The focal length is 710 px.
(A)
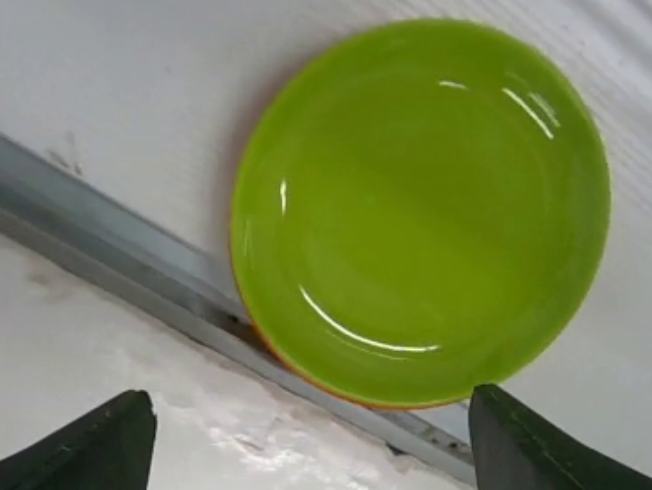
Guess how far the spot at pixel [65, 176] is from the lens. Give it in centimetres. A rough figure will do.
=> 27
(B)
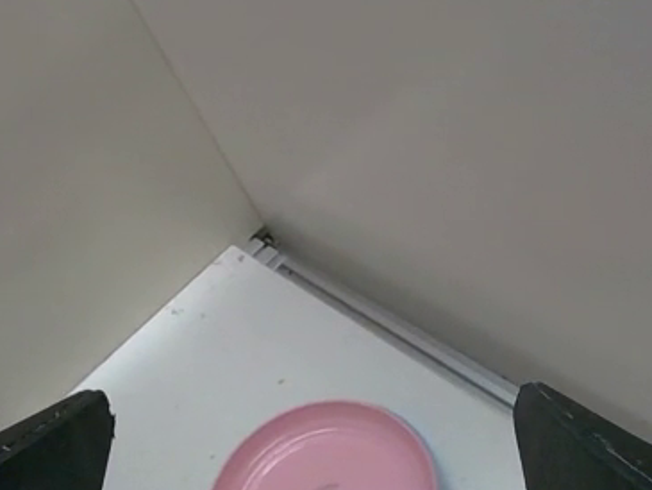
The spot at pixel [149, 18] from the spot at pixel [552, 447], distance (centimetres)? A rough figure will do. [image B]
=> 65
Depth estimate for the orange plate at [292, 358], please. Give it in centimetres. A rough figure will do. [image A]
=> 28
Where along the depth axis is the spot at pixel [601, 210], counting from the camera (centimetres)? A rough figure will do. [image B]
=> 39
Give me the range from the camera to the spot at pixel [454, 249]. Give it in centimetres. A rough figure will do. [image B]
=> 55
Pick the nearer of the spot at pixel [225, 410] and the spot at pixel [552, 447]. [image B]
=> spot at pixel [552, 447]
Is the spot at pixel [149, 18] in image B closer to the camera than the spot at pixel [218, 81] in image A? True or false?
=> False.
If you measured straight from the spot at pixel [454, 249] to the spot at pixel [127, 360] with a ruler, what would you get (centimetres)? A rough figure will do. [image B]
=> 43
